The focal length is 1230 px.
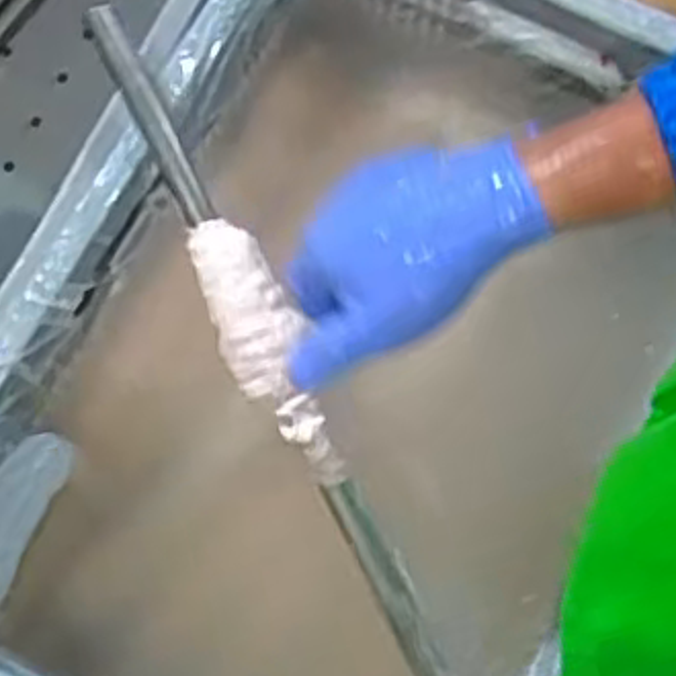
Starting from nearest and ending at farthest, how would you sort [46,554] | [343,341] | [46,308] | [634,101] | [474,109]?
[634,101], [343,341], [46,308], [46,554], [474,109]

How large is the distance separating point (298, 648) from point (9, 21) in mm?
579

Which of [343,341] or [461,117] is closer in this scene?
[343,341]

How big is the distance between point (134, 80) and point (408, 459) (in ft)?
0.940

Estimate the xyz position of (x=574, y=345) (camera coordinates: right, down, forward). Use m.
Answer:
(0.150, 0.005, 0.790)

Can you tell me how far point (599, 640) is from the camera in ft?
1.750

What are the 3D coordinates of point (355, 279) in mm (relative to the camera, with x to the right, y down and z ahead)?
(8, -26, 556)

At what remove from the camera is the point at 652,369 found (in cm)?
79.7

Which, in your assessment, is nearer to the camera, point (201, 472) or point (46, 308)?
point (46, 308)

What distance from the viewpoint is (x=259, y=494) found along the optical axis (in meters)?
0.803

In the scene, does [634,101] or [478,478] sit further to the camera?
[478,478]

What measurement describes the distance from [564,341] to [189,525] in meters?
0.268

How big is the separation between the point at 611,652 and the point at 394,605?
0.212 m

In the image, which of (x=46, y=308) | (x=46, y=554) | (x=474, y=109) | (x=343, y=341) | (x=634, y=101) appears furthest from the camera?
(x=474, y=109)

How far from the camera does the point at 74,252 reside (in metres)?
0.700

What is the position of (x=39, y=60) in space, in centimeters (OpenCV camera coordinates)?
(-25.0, -23.3, 102.6)

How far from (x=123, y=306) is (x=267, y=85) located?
0.599 ft

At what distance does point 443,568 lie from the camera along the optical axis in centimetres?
78.2

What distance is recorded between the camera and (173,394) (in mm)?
777

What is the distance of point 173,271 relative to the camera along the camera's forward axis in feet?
2.597

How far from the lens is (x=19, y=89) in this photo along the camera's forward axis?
1019mm

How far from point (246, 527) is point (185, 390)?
0.101 metres

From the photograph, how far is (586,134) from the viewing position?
20.29 inches
